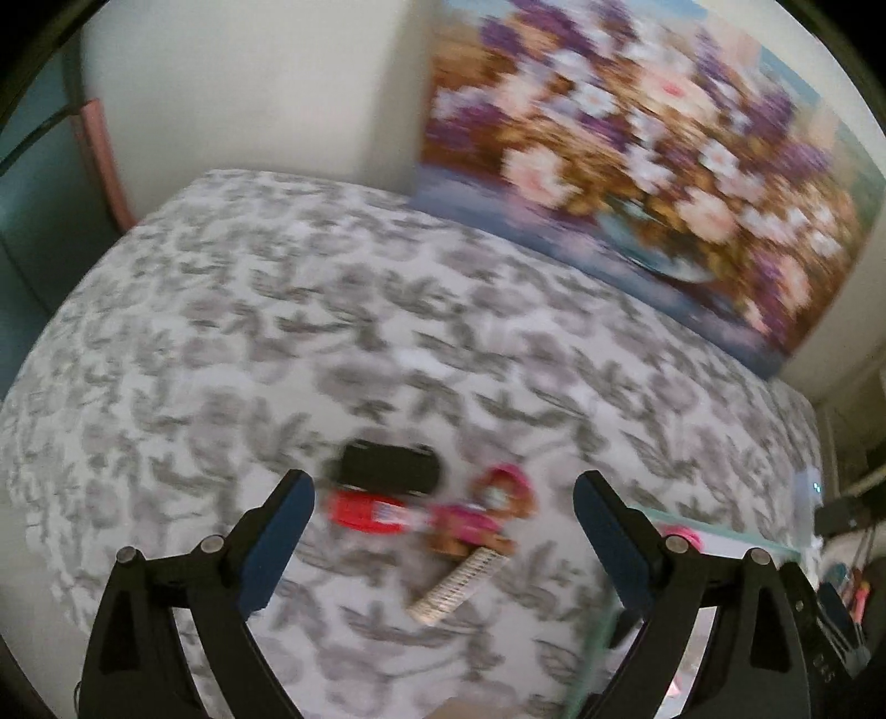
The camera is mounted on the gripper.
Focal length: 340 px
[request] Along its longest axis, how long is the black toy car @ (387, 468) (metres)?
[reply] About 0.073 m, I think.
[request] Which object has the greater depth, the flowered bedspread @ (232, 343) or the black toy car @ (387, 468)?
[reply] The flowered bedspread, by depth.
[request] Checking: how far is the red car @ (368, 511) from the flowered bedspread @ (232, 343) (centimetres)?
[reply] Estimated: 21.1 cm.
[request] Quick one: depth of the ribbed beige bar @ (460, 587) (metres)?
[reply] About 0.190 m.
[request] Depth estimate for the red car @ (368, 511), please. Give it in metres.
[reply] 0.212 m from the camera.
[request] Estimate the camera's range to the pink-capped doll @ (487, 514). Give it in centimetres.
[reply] About 20.7 cm from the camera.
